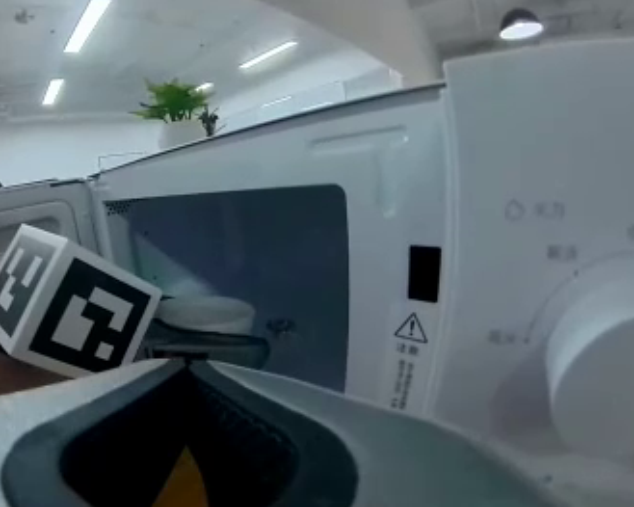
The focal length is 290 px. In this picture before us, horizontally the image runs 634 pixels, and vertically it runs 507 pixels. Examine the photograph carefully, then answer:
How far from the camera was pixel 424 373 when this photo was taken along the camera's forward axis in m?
0.133

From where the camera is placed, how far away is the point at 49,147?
124.70 inches

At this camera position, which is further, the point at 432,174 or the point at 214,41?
the point at 214,41

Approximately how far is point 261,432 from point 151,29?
14.622 feet

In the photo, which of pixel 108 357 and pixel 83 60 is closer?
pixel 108 357

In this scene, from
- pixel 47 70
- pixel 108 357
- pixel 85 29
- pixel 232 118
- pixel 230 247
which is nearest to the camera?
pixel 108 357

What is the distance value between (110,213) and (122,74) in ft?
16.469

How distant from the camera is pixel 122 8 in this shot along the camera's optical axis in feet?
7.058

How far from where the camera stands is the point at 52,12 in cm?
166.4

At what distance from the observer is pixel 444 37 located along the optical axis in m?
4.276

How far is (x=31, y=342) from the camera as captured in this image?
0.280 feet

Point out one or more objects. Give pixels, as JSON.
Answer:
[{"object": "dial", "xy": [621, 353]}]

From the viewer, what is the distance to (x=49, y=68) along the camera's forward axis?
8.032 feet

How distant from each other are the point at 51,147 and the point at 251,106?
369.5 cm

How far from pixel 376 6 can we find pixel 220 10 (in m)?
1.929

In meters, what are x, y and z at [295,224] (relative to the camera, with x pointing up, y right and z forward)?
(0.044, -0.031, 0.455)

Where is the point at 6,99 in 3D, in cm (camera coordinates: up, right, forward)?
(239.2, -449.6, 233.8)

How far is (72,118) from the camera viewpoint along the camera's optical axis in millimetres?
3422
